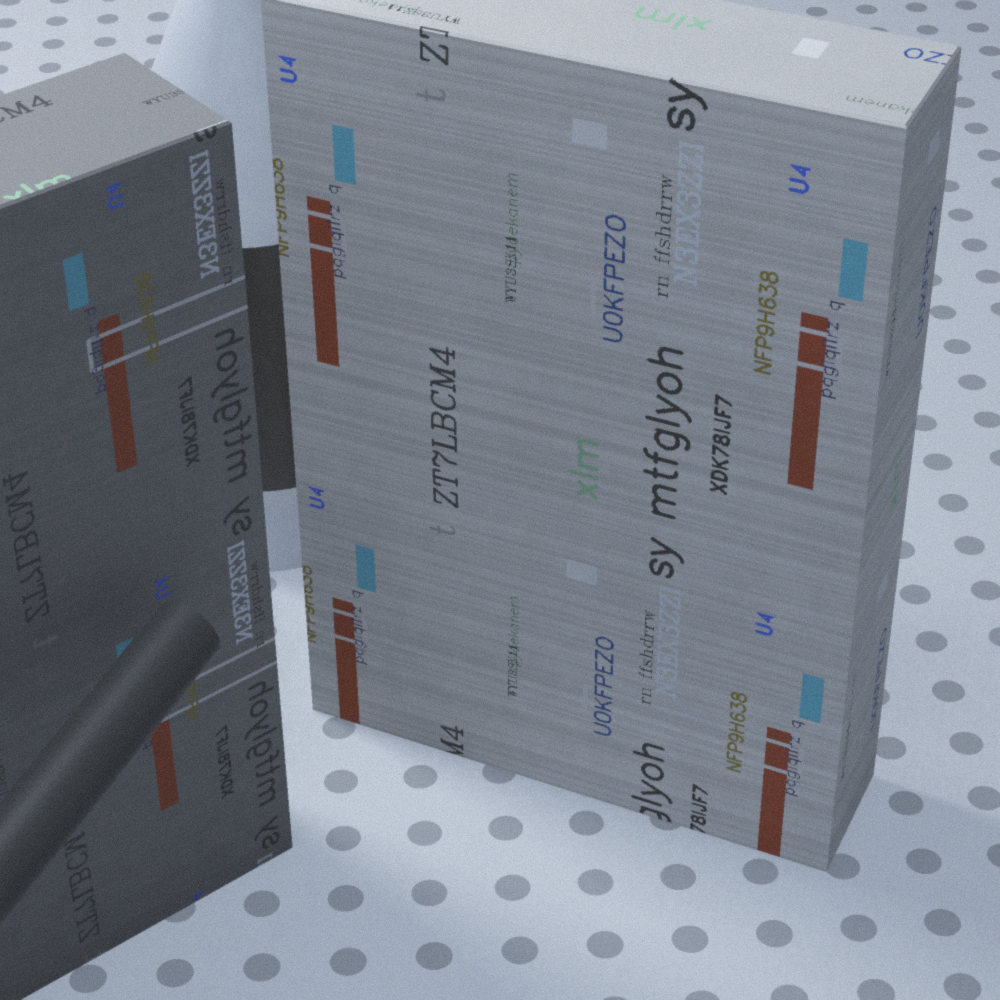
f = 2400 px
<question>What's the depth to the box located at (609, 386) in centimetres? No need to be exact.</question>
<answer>74 centimeters</answer>
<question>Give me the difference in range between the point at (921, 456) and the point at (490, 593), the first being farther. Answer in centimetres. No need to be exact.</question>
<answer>20 centimeters</answer>
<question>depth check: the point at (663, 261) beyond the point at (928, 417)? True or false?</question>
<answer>false</answer>
